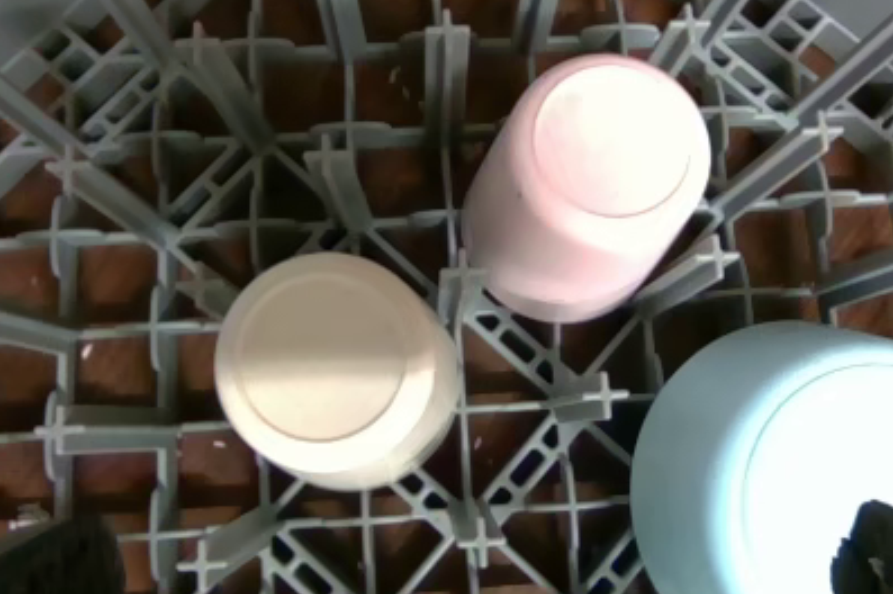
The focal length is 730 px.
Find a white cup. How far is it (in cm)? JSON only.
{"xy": [336, 376], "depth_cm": 18.8}
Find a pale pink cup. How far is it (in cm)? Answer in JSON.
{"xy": [592, 176], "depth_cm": 20.1}
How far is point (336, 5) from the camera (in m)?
0.268
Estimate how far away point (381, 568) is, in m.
0.278
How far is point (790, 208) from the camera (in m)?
0.303
